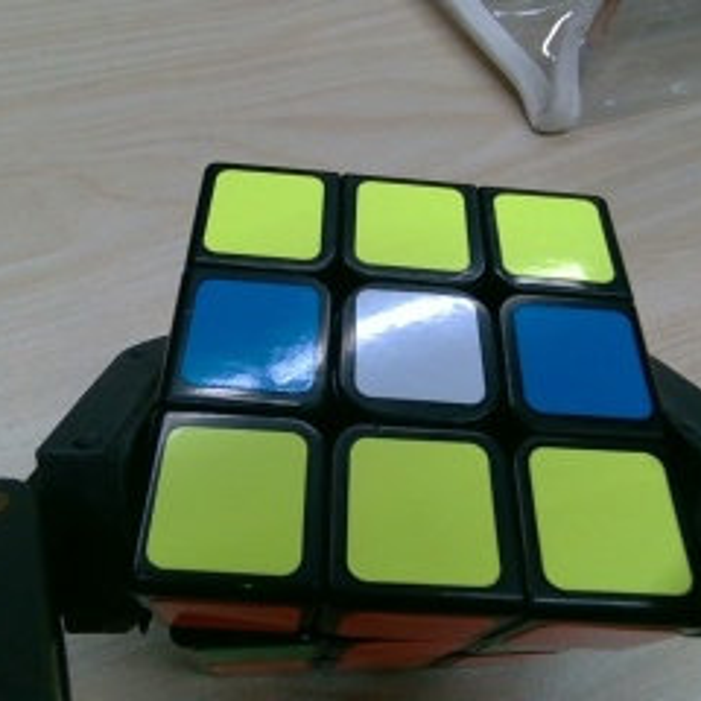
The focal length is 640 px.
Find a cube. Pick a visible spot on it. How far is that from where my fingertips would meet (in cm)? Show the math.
Where the fingertips would meet: at (378, 392), depth ≈ 11.4 cm
Cube: at (413, 387), depth ≈ 6.7 cm
Ahead = object depth - fingertip depth = 6.7 - 11.4 = -4.7 cm
Right of the fingertips ≈ 0.0 cm
Down from the fingertips ≈ -0.4 cm
Straight-line distance = sqrt(ahead^2 + right^2 + down^2) = sqrt((-4.7)^2 + 0.0^2 + (-0.4)^2) = 4.7 cm
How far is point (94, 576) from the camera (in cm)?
6.7
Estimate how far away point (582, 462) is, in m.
0.064
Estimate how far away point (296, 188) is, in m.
0.081
